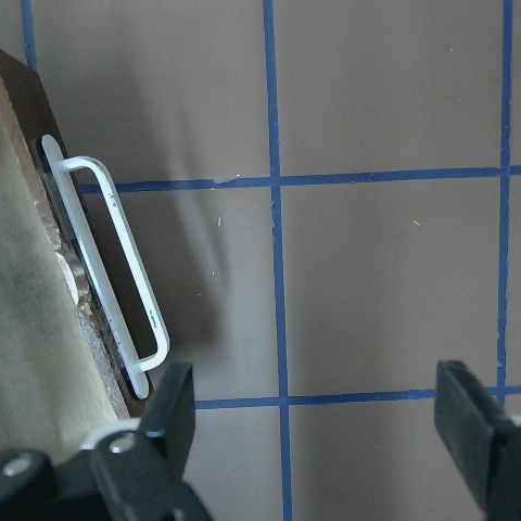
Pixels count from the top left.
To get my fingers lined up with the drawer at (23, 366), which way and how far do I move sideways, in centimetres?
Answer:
22.5 cm left
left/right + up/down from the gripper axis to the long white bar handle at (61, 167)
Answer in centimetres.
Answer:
17.1 cm left; 6.0 cm up
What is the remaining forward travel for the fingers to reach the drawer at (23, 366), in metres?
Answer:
about 0.234 m
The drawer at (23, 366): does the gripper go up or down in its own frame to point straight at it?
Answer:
down
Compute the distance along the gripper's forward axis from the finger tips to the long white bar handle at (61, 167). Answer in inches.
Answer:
about 8.4 in
